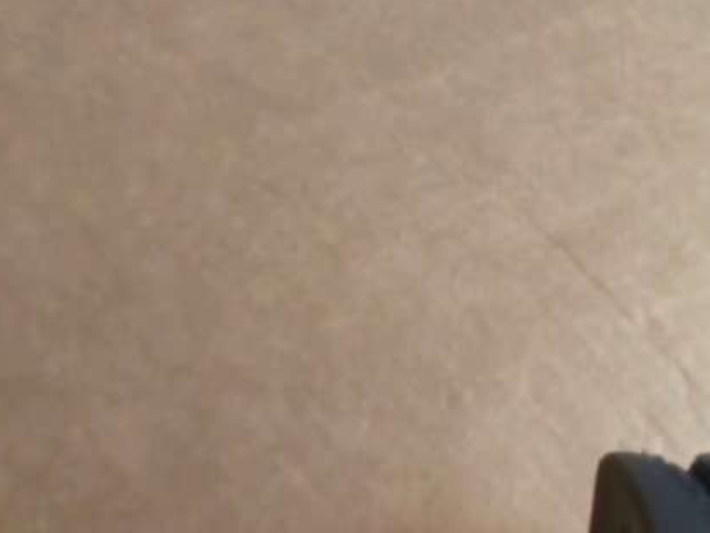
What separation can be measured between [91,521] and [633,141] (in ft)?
0.376

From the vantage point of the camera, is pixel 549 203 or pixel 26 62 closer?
pixel 26 62

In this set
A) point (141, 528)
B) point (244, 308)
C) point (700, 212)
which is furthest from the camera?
point (700, 212)

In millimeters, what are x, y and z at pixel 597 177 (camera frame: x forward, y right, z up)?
(170, 38, 14)

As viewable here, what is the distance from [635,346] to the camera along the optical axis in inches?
5.92

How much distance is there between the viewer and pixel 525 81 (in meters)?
0.178

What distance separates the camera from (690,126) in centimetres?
18.9

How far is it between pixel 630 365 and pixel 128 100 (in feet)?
0.255

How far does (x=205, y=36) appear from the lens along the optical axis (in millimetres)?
154

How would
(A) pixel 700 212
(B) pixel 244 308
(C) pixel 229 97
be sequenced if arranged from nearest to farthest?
(B) pixel 244 308
(C) pixel 229 97
(A) pixel 700 212

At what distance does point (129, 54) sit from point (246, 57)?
0.70 inches

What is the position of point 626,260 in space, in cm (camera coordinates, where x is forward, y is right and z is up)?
(16.1, 4.0, 0.1)

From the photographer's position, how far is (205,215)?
13.4cm

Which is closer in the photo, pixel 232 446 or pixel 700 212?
pixel 232 446

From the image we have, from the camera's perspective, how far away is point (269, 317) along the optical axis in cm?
12.8

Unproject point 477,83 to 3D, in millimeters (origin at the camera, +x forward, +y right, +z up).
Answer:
(173, 20, 30)

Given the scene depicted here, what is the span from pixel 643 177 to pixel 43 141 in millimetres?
96

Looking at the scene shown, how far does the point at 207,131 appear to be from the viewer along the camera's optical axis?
14.3 centimetres

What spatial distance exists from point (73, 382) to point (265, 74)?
61mm

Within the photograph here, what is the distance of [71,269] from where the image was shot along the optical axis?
0.397 feet

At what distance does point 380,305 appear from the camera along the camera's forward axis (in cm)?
13.7

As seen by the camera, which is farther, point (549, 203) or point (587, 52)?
point (587, 52)

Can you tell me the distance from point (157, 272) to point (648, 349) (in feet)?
0.232
